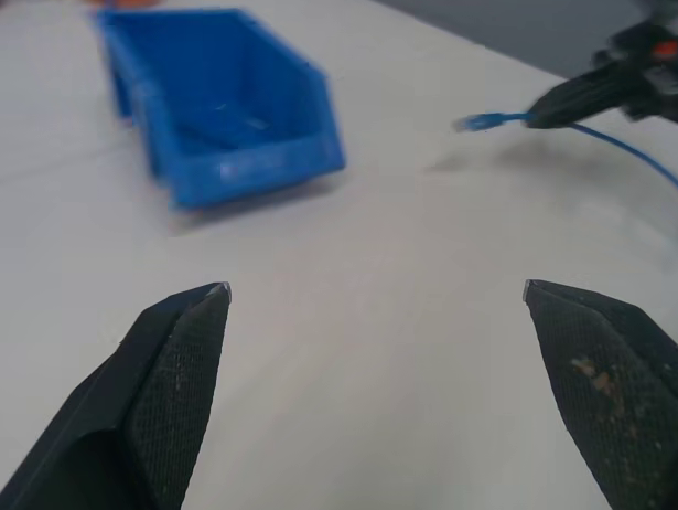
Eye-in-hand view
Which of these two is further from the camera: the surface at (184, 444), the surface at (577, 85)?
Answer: the surface at (577, 85)
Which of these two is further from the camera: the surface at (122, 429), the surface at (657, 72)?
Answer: the surface at (657, 72)
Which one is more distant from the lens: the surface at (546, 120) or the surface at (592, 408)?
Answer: the surface at (546, 120)
